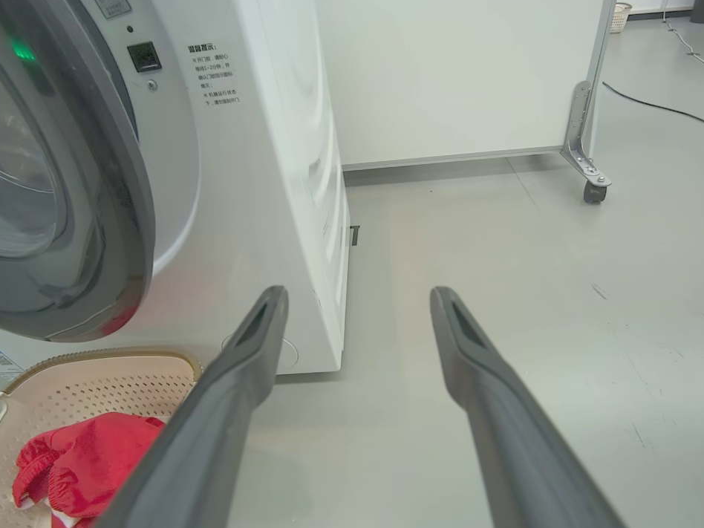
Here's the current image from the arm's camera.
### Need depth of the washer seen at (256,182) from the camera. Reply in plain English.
Seen from the camera, the washer seen at (256,182) lies at a depth of 13.1in.

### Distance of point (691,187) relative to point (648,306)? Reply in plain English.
In the real scene, point (648,306) and point (691,187) are separated by 18.3in, point to point.

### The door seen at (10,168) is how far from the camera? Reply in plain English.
The distance from the camera to the door seen at (10,168) is 14.4in.

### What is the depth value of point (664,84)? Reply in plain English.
Looking through the camera, point (664,84) is about 55.2in away.

